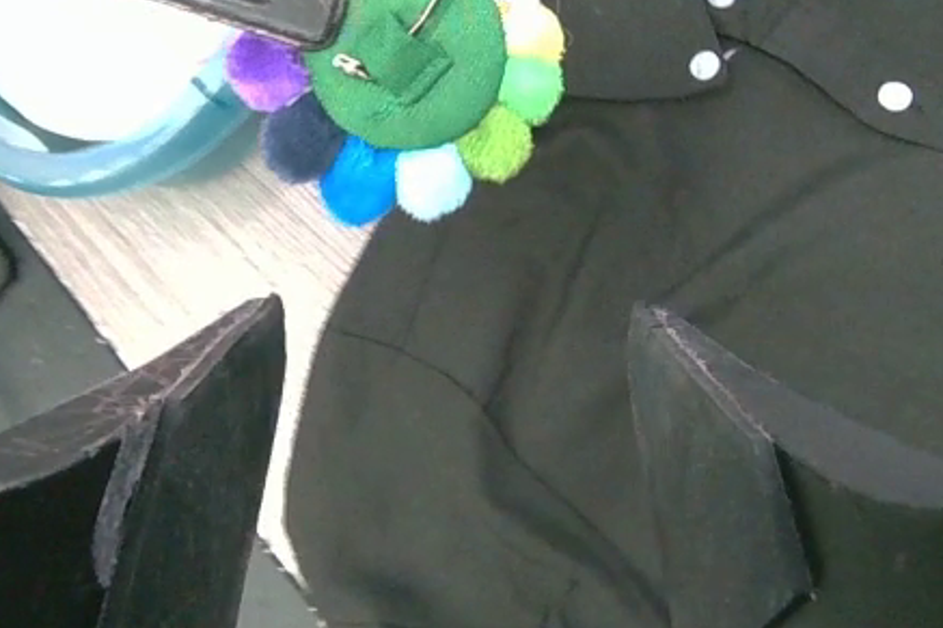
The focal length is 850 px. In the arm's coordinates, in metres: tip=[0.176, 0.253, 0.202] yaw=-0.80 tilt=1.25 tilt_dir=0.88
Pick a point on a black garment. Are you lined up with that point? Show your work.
Black garment: at (892, 210)
Spot straight below the gripper: (610, 433)
Offset right in the image ≈ 0.105 m
Offset up in the image ≈ 0.075 m
Image right, in the arm's axes = (cos(yaw), sin(yaw)) = (cos(-0.80), sin(-0.80)) = (0.697, -0.717)
Image up, in the arm's axes = (-sin(yaw), cos(yaw)) = (0.717, 0.697)
Move = offset right · image right + offset up · image up = 0.105 · (0.697, -0.717) + 0.075 · (0.717, 0.697) = (0.127, -0.023) m
Goal = tip + move = (0.176, 0.253) + (0.127, -0.023) = (0.303, 0.230) m
Length of the move = √(0.127² + (-0.023)²) = 0.129 m
Lined up (within 0.02 m)? 0.129 ≥ 0.02, so no
